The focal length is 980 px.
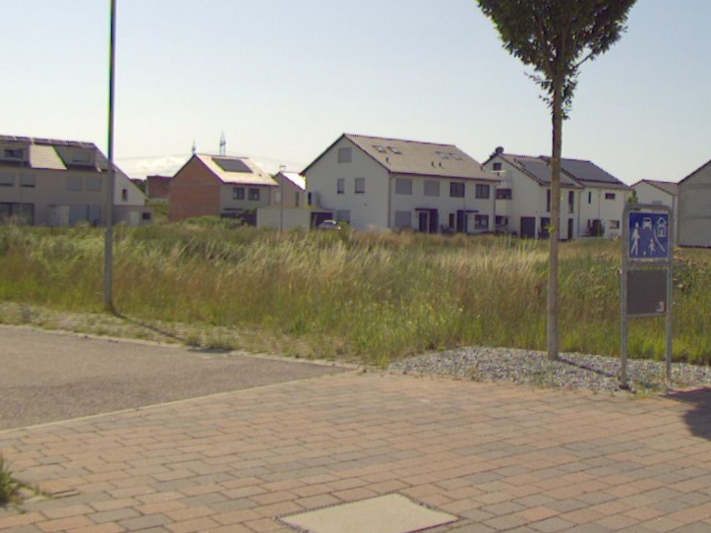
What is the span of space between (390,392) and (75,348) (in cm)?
417

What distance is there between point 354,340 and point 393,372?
2090 millimetres

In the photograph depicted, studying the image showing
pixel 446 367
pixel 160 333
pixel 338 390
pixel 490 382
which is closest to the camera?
pixel 338 390

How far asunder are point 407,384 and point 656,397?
2.08m

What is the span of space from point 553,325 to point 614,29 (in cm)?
355

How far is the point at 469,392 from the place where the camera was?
802 cm

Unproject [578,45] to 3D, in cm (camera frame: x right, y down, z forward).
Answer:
(228, -216, 977)

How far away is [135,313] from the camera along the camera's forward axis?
14560 mm

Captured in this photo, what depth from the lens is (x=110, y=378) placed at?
28.0ft

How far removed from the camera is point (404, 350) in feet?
34.7

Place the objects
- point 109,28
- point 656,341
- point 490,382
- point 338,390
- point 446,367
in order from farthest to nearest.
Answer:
point 109,28
point 656,341
point 446,367
point 490,382
point 338,390

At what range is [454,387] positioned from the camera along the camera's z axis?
8216 millimetres

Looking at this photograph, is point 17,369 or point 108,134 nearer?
point 17,369

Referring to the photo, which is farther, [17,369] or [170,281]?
[170,281]

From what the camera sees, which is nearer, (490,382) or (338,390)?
(338,390)

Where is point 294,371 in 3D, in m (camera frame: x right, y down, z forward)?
(-0.56, 0.95, 9.29)

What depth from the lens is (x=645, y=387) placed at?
8.33 meters

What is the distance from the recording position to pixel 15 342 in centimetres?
1100

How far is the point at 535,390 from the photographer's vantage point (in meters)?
8.08

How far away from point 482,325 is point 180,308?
476cm

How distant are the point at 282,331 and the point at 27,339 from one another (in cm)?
297

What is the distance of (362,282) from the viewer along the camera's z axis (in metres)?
14.0

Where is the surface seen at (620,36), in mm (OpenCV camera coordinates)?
(2663, -2220, 9584)
